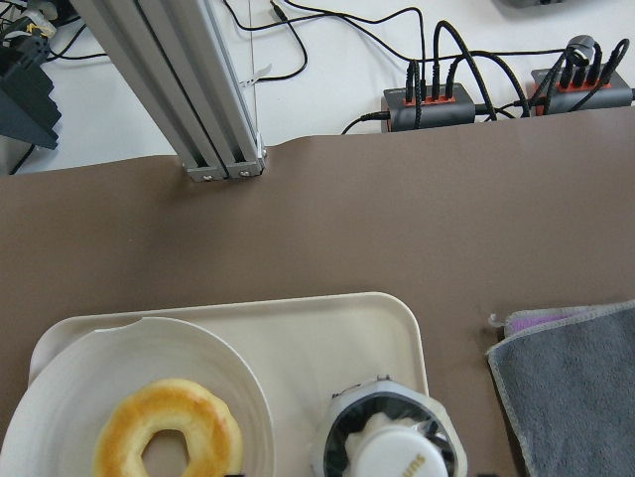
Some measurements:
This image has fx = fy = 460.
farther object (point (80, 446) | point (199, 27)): point (80, 446)
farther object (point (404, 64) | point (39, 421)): point (404, 64)
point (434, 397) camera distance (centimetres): 34.6
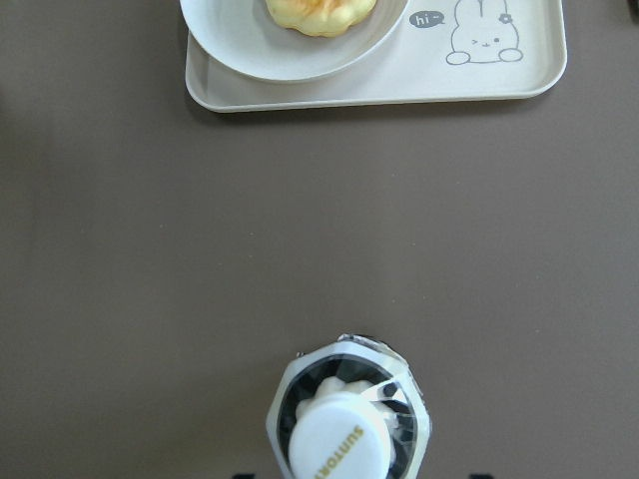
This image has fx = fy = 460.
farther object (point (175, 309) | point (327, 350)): point (175, 309)
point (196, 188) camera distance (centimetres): 38.2
